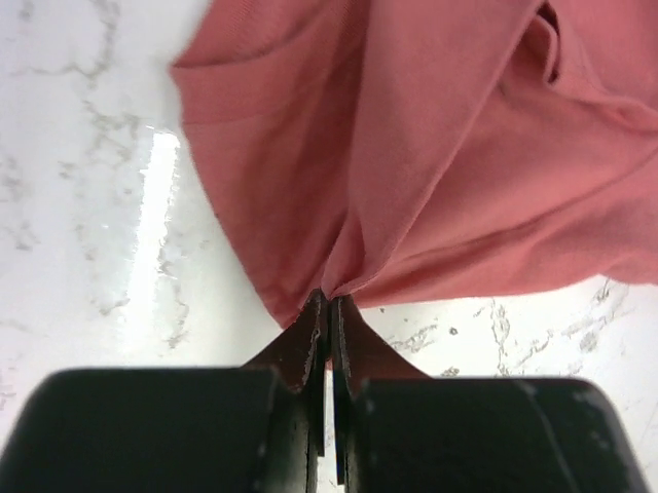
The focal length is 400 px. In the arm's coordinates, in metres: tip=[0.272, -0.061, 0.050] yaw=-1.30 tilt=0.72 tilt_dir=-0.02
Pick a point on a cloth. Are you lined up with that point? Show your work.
Cloth: pixel (394, 151)
Where the gripper would land if it went straight down: (315, 279)
Error right in the image ≈ 0.027 m
Error up in the image ≈ 0.053 m
Image right, in the arm's axes = (cos(yaw), sin(yaw)) = (cos(-1.30), sin(-1.30)) = (0.267, -0.964)
Image up, in the arm's axes = (-sin(yaw), cos(yaw)) = (0.964, 0.267)
Move = error right × image right + error up × image up = 0.027 × (0.267, -0.964) + 0.053 × (0.964, 0.267) = (0.058, -0.012) m
New position = tip + move = (0.272, -0.061) + (0.058, -0.012) = (0.330, -0.073) m
Length of the move = √(0.058² + (-0.012)²) = 0.059 m
Lined up (within 0.02 m)? 0.059 ≥ 0.02, so no
